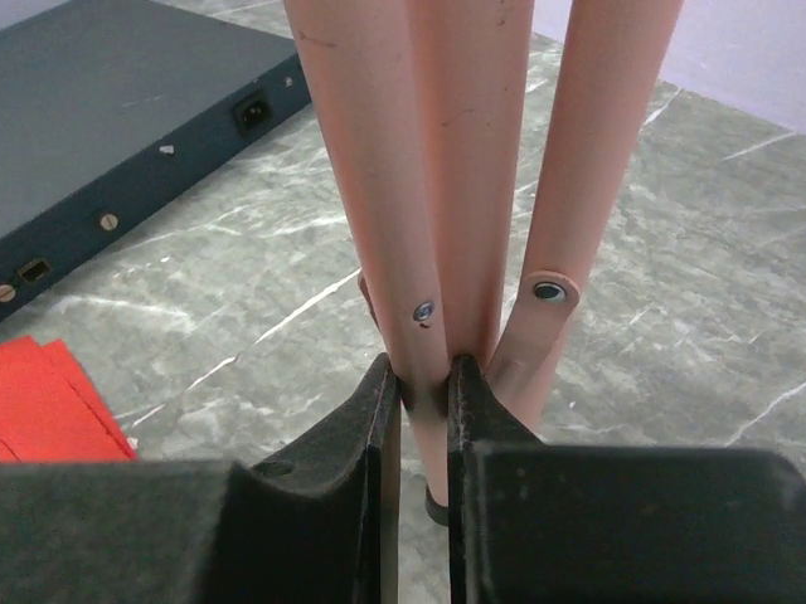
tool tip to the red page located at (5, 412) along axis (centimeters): 5.1
